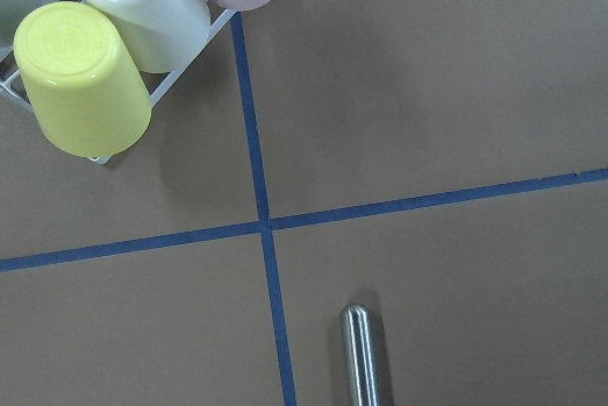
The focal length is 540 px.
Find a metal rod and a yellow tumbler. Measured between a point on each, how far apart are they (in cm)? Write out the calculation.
Metal rod: at (356, 318), depth ≈ 42.6 cm
Yellow tumbler: at (90, 100), depth ≈ 31.8 cm
Difference in the image plane ≈ 21.9 cm
Depth difference = 42.6 − 31.8 = 10.8 cm
Distance = √(difference in the image plane² + depth difference²) = √(21.9² + 10.8²) = 24.4 cm
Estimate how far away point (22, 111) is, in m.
0.46
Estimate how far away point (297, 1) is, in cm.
47.0
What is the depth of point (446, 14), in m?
0.47
